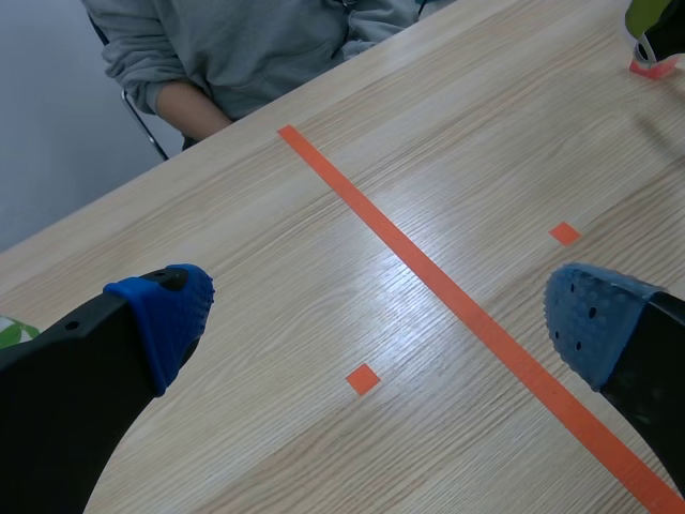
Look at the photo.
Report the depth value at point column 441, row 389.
31 cm
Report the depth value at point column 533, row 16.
52 cm
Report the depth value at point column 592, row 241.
35 cm
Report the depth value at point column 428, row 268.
36 cm
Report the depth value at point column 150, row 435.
33 cm
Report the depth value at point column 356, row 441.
30 cm
